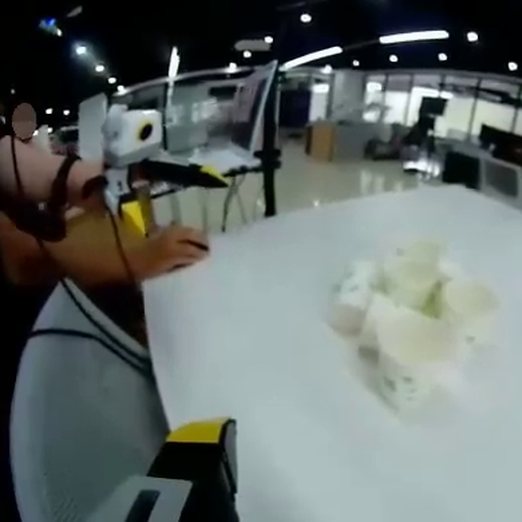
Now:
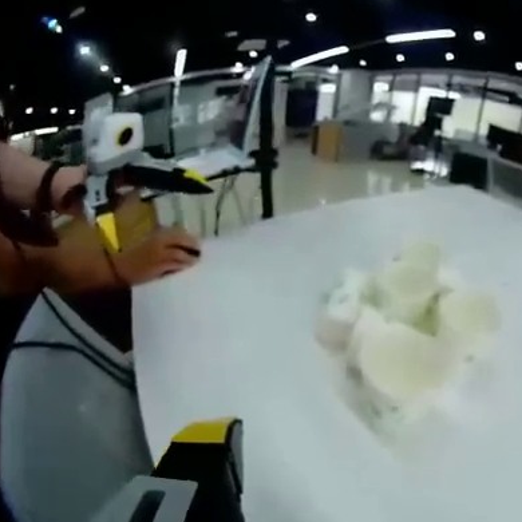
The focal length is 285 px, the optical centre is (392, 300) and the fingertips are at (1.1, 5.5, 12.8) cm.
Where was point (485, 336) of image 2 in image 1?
[483, 319]
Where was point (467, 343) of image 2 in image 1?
[468, 324]
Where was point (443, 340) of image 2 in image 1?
[446, 322]
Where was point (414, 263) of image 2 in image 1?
[415, 257]
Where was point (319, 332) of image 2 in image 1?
[330, 318]
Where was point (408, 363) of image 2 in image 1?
[419, 339]
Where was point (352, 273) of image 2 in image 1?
[361, 265]
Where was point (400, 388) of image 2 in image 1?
[412, 362]
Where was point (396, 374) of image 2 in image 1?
[409, 348]
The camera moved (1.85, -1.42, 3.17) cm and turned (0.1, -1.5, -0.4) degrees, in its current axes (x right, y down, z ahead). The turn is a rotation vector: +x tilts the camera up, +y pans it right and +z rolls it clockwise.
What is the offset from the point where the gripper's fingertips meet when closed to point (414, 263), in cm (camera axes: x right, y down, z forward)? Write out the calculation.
In image 1: (415, 257)
Lens distortion: small
With the camera's turn undone = (415, 257) rotated by (-0.1, 1.5, 0.4) degrees = (423, 258)
Shift in x = 423 - 414 = 9 px, too small to triangulate
Depth by eye ≈ 35.8 cm
Right of the camera = (x - centre x) · depth / focal length = (414 - 392) · 35.8 / 285 = 2.8 cm
Down from the camera = (y - centre y) · depth / focal length = (263 - 300) · 35.8 / 285 = -4.6 cm
From the fingertips = (right, down, depth) - fingertips = (2.8, -4.6, 35.8) - (1.1, 5.5, 12.8) = (1.7, -10.1, 23.0) cm
Would the fingertips close on that exact spot? no
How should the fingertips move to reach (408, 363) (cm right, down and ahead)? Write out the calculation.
In image 1: (419, 339)
Lens distortion: small
With the camera's turn undone = (419, 339) rotated by (-0.1, 1.5, 0.4) degrees = (426, 340)
Shift in y = 340 - 363 = -23 px
Pixels from centre = 340 - 300 = 40 px
Depth = (focal length · move down - pixels from centre · move ahead) / shift = (285 · (-1.42) - 40 · 3.17) / (-23) = (-404.7 - 126.8) / (-23) = -531.5 / (-23) = 23.1 cm
Right of the camera ≈ 1.3 cm
Down from the camera ≈ 5.3 cm
From the fingertips = (right, down, depth) - fingertips = (1.3, 5.3, 23.1) - (1.1, 5.5, 12.8) = (0.2, -0.2, 10.3) cm
Would the fingertips close on that exact spot? no
